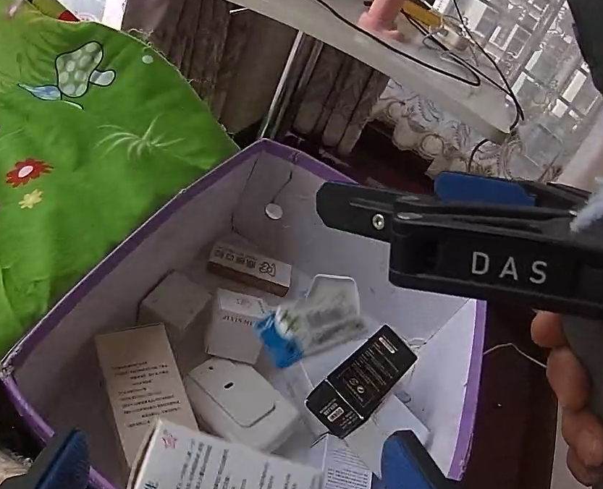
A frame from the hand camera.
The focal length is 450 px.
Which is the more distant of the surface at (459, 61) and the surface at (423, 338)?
The surface at (459, 61) is farther.
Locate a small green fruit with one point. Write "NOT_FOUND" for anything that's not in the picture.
NOT_FOUND
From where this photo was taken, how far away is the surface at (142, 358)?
Maybe 26.9 centimetres.
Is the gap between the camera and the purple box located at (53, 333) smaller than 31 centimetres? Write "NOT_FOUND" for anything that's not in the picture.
yes
